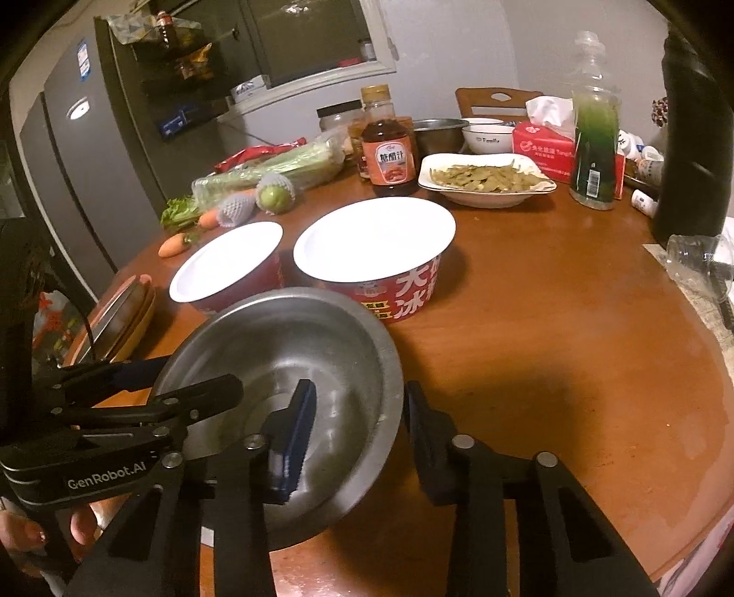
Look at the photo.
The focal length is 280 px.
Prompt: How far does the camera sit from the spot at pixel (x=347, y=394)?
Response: I'd estimate 15.4 centimeters.

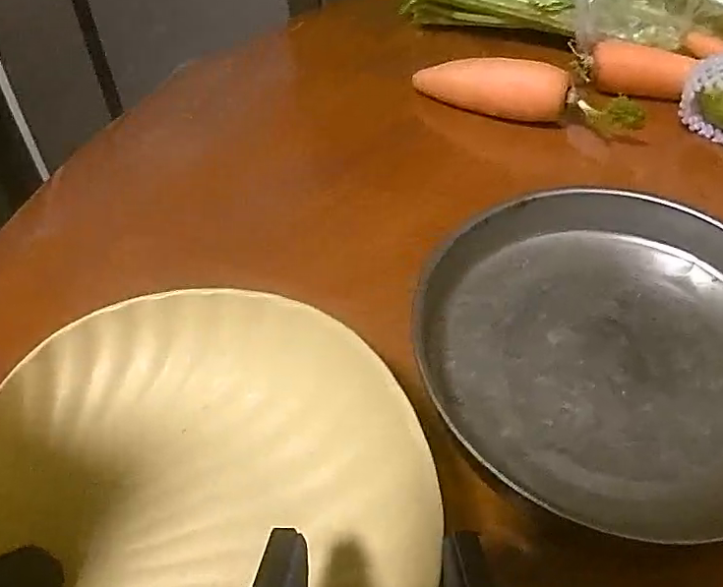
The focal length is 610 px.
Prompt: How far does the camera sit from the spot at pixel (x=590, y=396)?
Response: I'd estimate 17.3 centimeters.

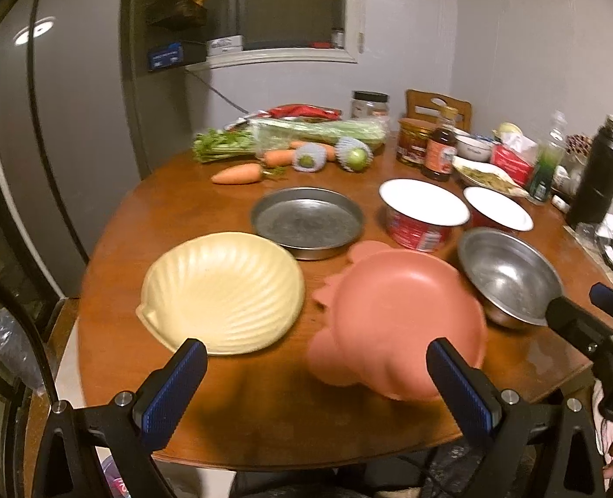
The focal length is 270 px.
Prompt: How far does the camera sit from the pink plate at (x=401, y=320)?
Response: I'd estimate 21.6 centimeters.

